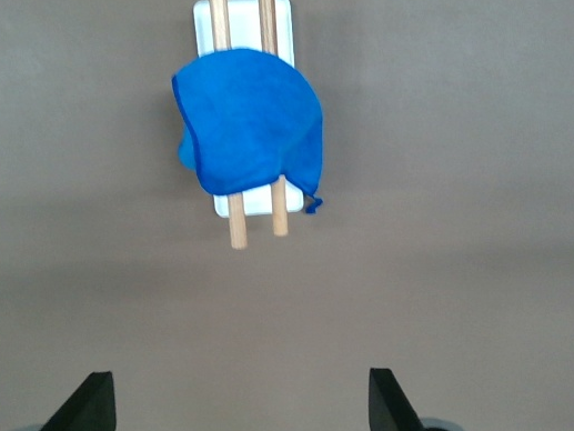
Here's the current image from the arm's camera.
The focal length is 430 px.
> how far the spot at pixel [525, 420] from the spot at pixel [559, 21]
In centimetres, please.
52.7 centimetres
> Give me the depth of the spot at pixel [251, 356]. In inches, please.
22.3 inches
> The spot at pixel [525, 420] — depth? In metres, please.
0.620 metres
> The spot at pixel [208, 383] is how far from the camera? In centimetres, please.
57.1 centimetres
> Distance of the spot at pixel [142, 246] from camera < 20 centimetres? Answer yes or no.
no
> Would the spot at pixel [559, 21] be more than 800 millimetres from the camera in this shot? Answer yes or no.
no
